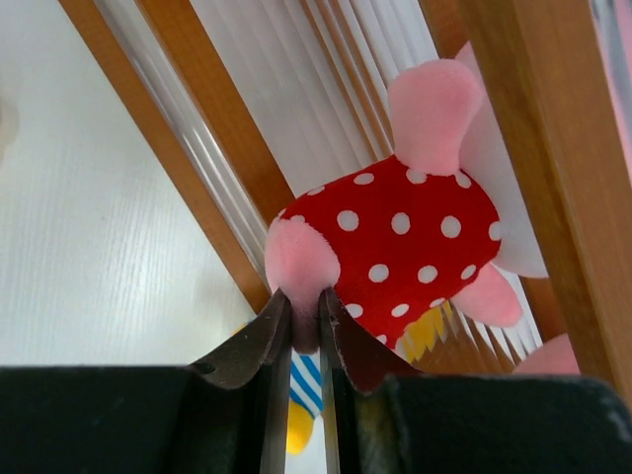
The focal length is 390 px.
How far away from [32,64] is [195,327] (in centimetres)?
24.1

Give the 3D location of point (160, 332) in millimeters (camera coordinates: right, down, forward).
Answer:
(-139, 82, 344)

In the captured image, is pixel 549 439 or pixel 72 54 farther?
pixel 72 54

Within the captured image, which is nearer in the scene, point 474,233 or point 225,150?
point 474,233

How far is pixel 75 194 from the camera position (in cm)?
30.4

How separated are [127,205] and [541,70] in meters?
0.31

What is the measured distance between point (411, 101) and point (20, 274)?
32.7 cm

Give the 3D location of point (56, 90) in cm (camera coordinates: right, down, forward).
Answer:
(-19.5, -11.3, 28.8)

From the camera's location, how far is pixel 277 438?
8.6cm

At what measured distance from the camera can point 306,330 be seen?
132mm

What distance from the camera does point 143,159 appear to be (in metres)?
0.31

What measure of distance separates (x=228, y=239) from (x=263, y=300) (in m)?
0.06

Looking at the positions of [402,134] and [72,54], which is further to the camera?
[72,54]

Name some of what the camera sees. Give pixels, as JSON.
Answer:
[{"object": "shelf rails", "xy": [197, 128]}]

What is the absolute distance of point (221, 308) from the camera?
35.4 centimetres

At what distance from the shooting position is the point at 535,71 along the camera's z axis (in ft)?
0.28

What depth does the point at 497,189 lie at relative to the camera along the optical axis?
0.466ft

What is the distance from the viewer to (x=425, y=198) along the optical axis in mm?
144
